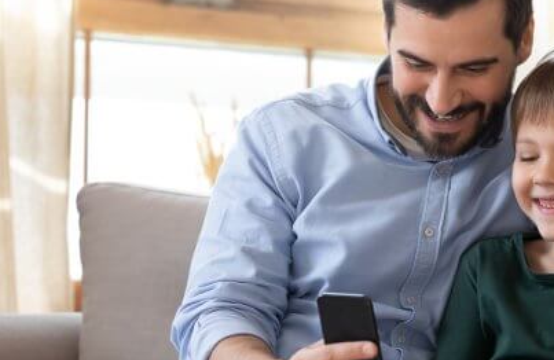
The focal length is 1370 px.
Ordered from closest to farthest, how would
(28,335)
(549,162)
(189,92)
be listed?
(549,162)
(28,335)
(189,92)

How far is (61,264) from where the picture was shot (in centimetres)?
290

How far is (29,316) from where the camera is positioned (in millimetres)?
2142

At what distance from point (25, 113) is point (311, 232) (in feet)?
4.10

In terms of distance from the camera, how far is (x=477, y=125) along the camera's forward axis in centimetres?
175

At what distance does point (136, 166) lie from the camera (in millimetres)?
3329

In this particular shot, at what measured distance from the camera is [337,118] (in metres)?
1.84

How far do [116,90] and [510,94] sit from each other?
166cm

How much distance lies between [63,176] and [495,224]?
1334 mm

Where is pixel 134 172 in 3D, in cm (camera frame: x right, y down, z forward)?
(-34, -2, 333)

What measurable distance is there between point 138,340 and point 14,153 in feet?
2.95

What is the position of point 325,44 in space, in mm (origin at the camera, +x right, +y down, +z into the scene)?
(123, -345, 3503)

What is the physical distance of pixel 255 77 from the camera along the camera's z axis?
11.3ft

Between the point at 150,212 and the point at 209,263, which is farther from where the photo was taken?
the point at 150,212

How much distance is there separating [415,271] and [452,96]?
9.1 inches

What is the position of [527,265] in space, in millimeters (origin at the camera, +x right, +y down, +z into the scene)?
(311, 107, 1688)

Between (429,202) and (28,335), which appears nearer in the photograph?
(429,202)

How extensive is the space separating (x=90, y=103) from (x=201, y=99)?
28 centimetres

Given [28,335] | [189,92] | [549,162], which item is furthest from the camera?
[189,92]

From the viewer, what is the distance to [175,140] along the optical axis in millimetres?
3369

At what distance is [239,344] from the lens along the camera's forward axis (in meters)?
1.63

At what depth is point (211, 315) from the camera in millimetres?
1701

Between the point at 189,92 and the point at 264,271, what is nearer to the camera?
the point at 264,271
